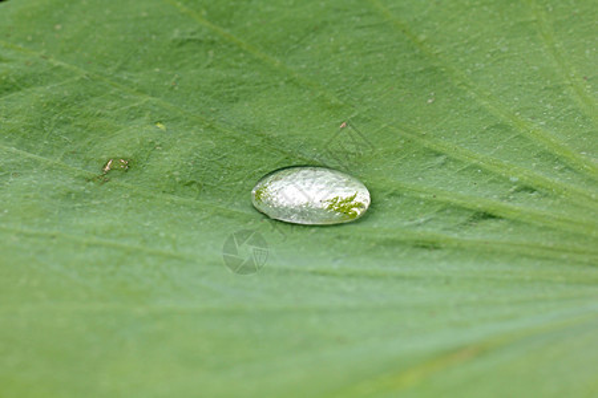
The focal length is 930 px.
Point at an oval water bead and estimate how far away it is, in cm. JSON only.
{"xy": [311, 195], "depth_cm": 15.0}
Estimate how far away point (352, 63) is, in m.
0.16
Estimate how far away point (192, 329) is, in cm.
12.9
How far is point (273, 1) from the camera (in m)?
0.16
